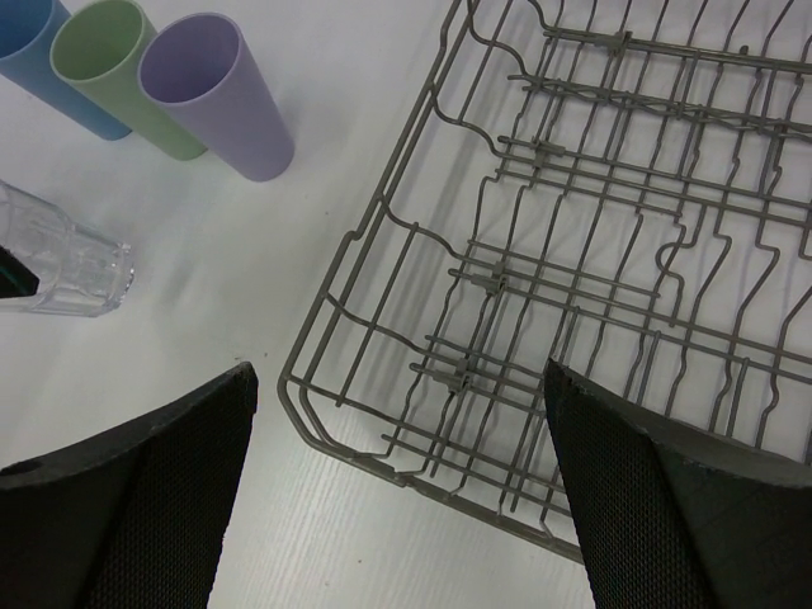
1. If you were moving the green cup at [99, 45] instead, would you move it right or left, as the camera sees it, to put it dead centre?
right
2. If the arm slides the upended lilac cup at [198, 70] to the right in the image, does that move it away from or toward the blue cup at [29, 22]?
away from
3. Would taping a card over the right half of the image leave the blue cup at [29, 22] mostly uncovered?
yes
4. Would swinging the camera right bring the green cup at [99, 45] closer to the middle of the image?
no
